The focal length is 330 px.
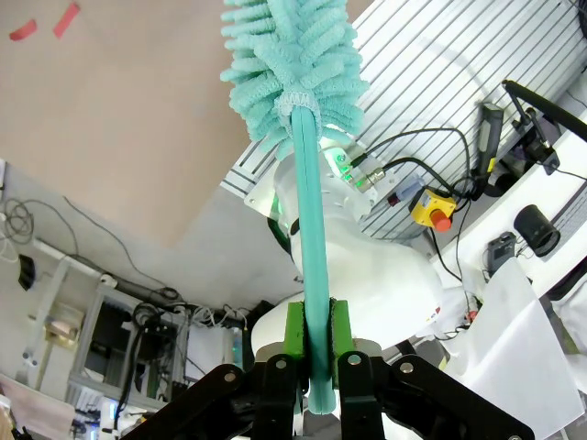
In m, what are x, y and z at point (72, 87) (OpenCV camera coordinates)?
(-0.314, -0.193, 0.360)

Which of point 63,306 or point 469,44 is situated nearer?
point 469,44

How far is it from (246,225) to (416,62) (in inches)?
47.51

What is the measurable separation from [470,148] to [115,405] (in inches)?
70.70

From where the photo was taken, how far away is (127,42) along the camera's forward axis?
1.118ft

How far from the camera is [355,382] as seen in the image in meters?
0.093

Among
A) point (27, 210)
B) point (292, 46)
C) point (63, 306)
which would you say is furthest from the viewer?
point (63, 306)

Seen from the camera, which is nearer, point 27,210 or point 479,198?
point 479,198

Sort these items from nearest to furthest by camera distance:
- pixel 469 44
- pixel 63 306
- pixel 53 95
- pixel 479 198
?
pixel 53 95 → pixel 469 44 → pixel 479 198 → pixel 63 306

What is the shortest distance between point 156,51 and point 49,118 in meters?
0.200

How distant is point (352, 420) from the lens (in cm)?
7.7

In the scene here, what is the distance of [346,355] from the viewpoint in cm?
10.6

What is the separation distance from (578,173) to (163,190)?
896 millimetres

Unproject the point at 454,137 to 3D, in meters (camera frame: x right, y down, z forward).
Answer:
(0.332, -0.188, 0.637)

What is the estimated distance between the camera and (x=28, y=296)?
71.54 inches

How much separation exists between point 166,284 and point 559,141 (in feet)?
6.277

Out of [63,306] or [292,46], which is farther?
[63,306]

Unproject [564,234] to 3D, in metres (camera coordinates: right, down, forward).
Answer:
(0.719, 0.023, 0.694)

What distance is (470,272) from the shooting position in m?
0.743

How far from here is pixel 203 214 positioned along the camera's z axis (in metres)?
1.543

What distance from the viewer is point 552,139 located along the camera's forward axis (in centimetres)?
57.0

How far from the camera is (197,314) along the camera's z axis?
1.920 meters

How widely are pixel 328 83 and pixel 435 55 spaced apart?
0.512 metres
